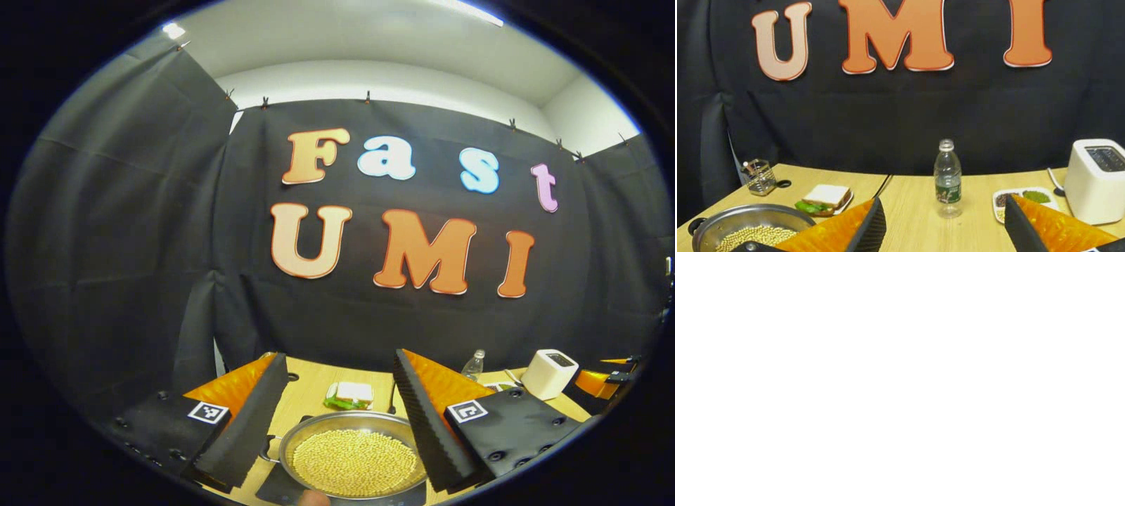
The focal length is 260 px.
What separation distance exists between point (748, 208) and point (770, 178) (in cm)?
20.0

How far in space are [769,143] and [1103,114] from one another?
4.061 ft

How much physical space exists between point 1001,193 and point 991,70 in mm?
390

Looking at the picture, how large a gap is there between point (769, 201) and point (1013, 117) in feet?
2.518

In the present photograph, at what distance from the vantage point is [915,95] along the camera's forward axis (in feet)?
2.470

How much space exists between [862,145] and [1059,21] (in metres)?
0.773

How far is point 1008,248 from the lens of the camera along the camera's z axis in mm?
405

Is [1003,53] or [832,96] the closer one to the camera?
[1003,53]

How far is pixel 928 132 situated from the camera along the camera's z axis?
0.782 meters

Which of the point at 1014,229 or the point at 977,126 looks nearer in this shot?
the point at 1014,229

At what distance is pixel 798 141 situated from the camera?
35.84 inches

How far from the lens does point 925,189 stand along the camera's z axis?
67.3 centimetres

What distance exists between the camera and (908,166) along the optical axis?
838 mm

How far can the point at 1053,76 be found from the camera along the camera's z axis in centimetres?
63.0

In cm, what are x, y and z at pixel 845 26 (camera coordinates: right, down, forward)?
(-18.5, -34.4, 72.3)

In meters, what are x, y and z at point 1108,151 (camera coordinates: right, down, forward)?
(0.430, 0.083, 0.403)

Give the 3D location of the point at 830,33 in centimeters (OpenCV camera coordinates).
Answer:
(-23.7, -32.5, 74.1)

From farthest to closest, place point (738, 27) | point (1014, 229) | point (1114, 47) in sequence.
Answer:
point (738, 27) → point (1114, 47) → point (1014, 229)

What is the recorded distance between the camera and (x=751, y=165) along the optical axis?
25.39 inches

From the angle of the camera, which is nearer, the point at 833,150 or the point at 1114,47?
the point at 1114,47

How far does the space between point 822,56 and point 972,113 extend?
1.710 ft

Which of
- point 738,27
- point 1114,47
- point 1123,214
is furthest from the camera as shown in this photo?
point 738,27

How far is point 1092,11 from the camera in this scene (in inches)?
20.72
